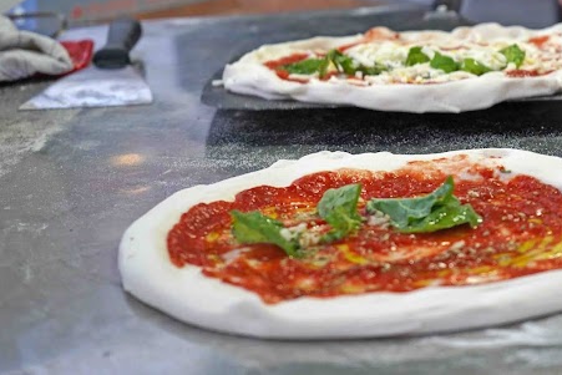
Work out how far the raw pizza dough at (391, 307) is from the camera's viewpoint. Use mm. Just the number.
837

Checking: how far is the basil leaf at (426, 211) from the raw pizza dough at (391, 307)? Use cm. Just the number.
9.8

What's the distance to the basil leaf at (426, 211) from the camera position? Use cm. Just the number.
92.5

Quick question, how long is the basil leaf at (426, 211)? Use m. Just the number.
0.056

